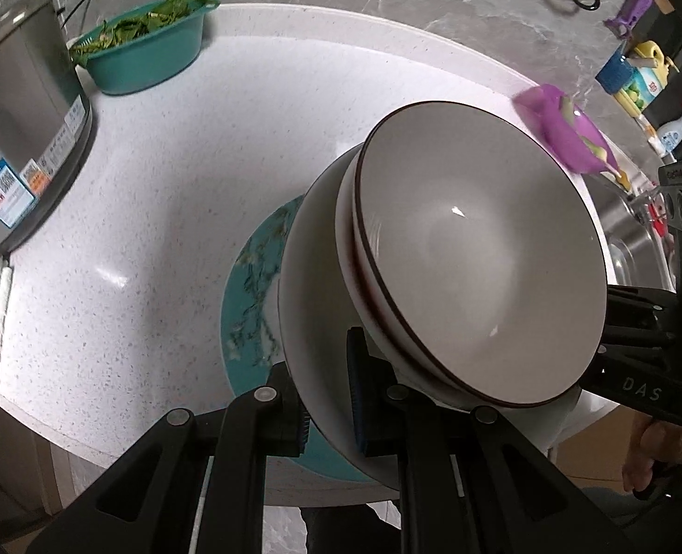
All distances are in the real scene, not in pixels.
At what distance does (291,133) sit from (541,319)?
0.870 ft

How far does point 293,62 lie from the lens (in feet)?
0.996

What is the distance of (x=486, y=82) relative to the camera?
0.392m

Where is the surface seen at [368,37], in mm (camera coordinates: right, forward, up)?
(48, 337, 381)

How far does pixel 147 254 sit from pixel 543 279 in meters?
0.269

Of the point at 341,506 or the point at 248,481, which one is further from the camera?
the point at 341,506

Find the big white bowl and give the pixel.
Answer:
(312, 292)

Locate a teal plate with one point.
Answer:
[252,287]

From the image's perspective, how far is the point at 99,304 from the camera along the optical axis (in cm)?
17.0

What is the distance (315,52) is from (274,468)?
49.0 cm

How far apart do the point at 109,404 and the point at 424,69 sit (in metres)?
0.588

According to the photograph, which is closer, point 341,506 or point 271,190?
point 341,506

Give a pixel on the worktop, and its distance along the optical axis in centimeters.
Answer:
(163,190), 21.2 centimeters

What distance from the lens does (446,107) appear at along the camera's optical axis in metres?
0.093

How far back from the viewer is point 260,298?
0.510 ft

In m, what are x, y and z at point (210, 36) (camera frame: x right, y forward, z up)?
(-0.207, 0.300, 0.386)

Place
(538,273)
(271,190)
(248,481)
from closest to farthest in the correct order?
(248,481) → (538,273) → (271,190)

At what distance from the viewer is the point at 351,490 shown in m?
0.170

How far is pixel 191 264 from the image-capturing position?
7.84 inches

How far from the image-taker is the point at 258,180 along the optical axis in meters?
0.233
